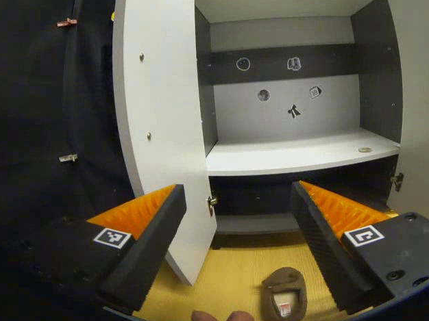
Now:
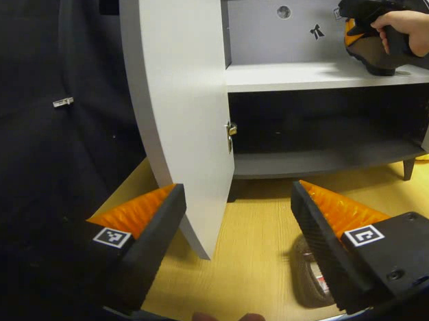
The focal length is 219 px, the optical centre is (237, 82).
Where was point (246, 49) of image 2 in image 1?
[229, 133]
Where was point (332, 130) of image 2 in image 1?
hidden
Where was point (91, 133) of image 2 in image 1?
[93, 187]
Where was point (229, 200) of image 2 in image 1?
[212, 247]
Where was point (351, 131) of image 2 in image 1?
hidden
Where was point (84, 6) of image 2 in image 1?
[87, 72]
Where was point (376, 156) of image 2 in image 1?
hidden
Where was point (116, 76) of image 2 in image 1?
[117, 139]
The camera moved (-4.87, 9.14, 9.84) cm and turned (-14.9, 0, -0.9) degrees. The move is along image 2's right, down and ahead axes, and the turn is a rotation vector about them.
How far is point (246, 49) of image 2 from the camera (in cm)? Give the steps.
Match in image 1: (229, 133)
Lens distortion: too large to triangulate
Depth by eye: about 62.6 cm
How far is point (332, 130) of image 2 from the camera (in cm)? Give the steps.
Match in image 1: hidden, so can't triangulate
Depth by eye: about 52.3 cm
